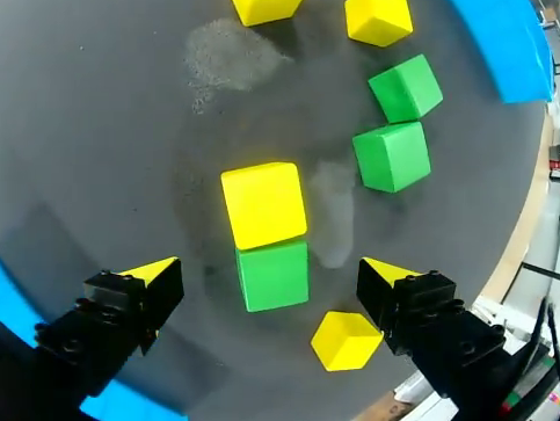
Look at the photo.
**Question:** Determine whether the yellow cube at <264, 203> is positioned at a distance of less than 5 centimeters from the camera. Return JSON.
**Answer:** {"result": false}

